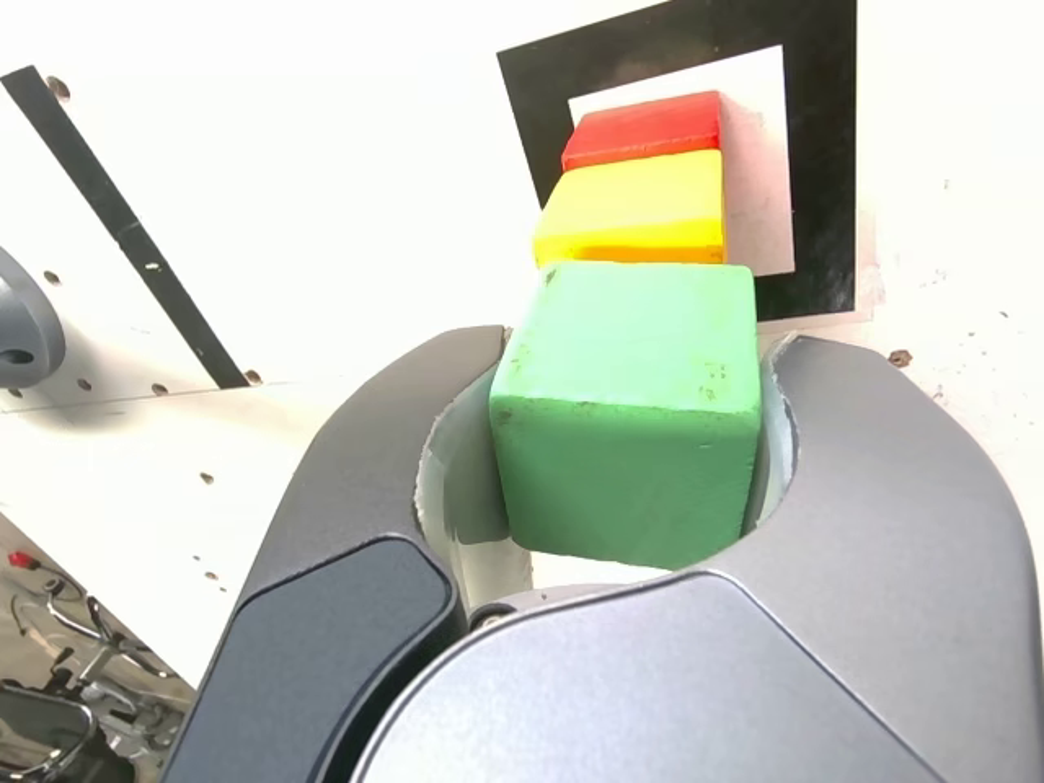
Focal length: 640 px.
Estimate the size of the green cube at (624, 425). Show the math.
True size ~ 5.3 cm
Opposite edges: (624, 265), (624, 561)
Size in the image = 561 - 265 = 296 px
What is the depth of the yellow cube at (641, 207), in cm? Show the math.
True size ~ 4.0 cm
Opposite edges: (545, 208), (723, 207)
Size in the image = sqrt((723 - 545)**2 + (208 - 207)**2) = 178 px
Distance from the camera = focal length * true size / size in the image = 640 * 4.0 / 178 = 14.4 cm
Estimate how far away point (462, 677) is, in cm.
5.6
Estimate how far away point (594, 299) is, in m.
0.111
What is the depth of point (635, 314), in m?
0.107
